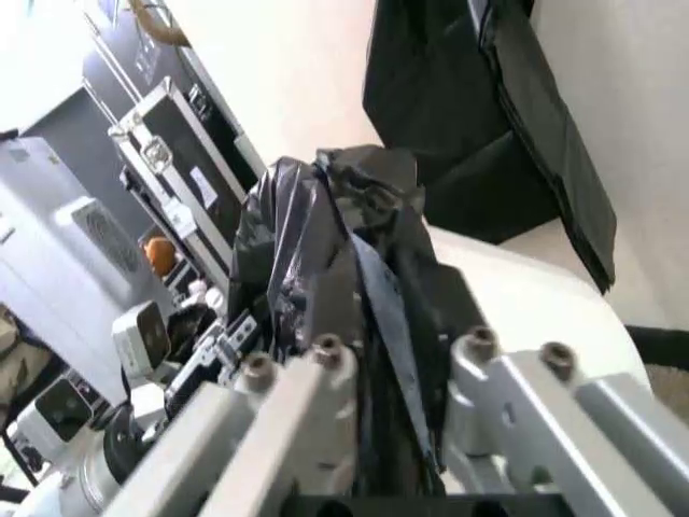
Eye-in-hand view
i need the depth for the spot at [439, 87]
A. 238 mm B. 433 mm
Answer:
B
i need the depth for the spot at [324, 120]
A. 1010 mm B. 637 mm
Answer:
B
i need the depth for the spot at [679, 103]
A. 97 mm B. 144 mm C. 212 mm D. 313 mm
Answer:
D
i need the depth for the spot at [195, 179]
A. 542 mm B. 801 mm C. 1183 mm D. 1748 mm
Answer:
C
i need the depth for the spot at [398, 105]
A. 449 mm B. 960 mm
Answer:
A
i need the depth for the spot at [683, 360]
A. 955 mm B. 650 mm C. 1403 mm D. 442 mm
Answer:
D
